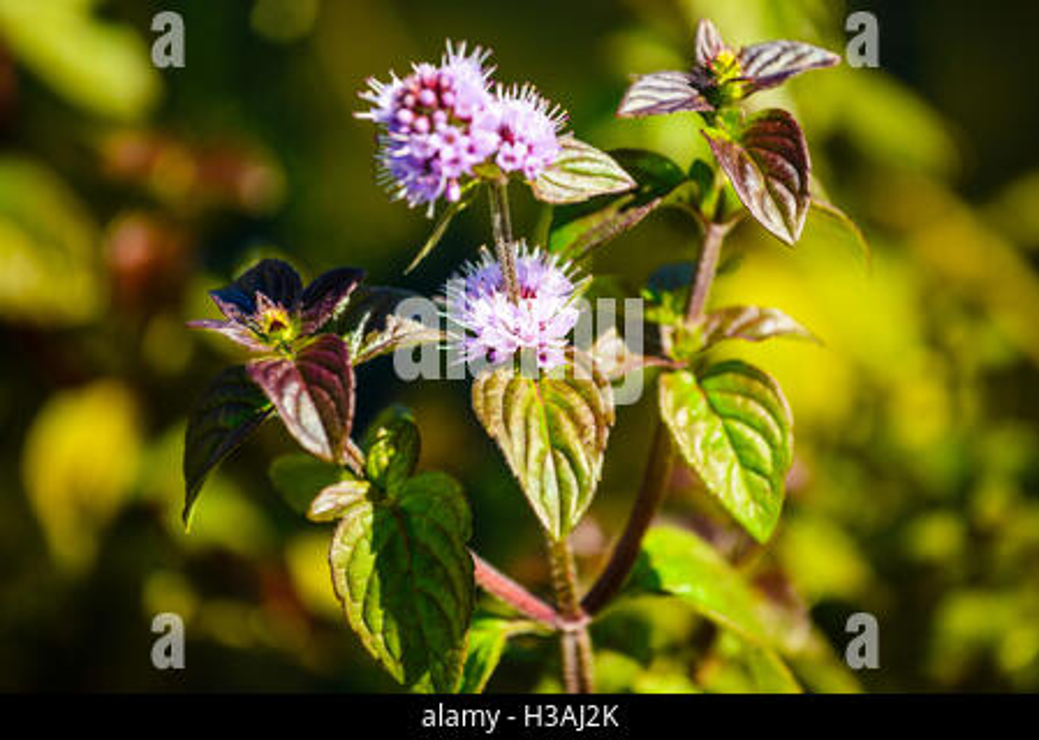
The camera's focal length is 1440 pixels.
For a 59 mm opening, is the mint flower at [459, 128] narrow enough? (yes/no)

yes

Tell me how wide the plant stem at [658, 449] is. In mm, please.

3 mm

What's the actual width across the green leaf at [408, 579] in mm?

20 mm

